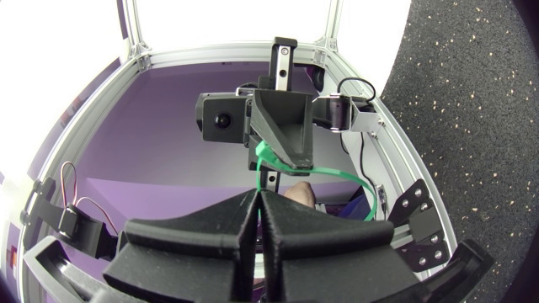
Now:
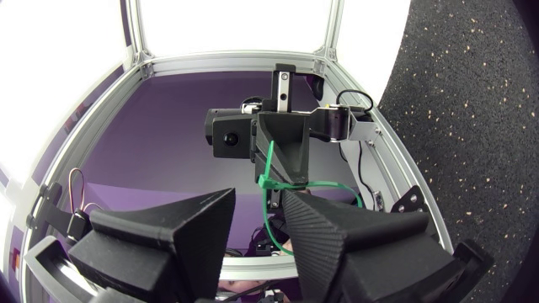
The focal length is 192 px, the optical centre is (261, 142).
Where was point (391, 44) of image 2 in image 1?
[393, 33]
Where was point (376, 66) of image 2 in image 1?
[378, 56]
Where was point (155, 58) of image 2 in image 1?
[152, 50]
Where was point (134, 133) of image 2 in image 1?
[133, 127]
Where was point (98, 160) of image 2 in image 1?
[98, 155]
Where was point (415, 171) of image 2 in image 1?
[420, 164]
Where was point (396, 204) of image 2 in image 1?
[399, 199]
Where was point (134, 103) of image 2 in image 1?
[133, 97]
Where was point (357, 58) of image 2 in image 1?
[359, 48]
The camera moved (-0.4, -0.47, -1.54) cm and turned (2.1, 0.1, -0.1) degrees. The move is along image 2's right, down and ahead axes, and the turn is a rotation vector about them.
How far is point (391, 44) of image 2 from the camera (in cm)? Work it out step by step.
Match in image 1: (393, 33)
Lens distortion: too large to triangulate
Depth by eye: about 32.6 cm
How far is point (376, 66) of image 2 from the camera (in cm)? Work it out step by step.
Match in image 1: (378, 56)
Lens distortion: too large to triangulate
Depth by eye: about 40.5 cm
